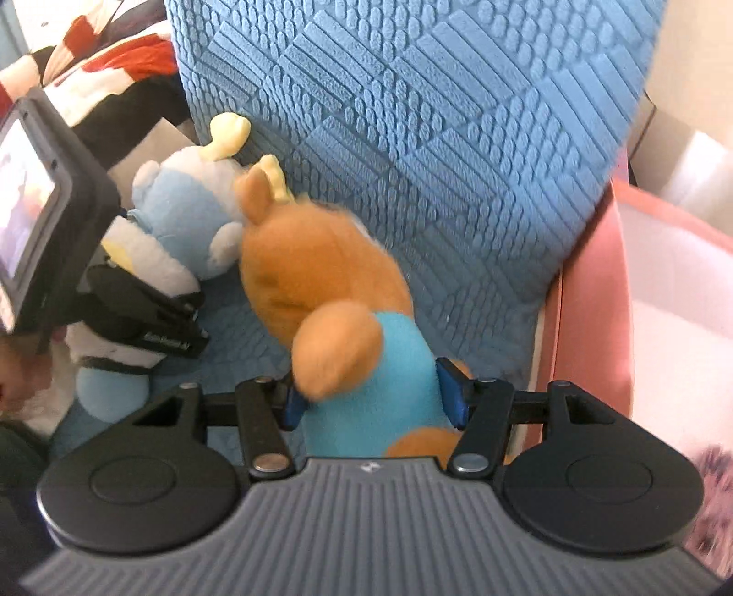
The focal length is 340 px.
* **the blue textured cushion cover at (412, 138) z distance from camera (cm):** 18.4
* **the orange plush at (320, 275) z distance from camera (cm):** 12.5
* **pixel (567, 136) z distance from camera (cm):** 13.1
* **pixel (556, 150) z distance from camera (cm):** 14.1
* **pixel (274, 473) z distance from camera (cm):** 5.6
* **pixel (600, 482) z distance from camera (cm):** 4.7
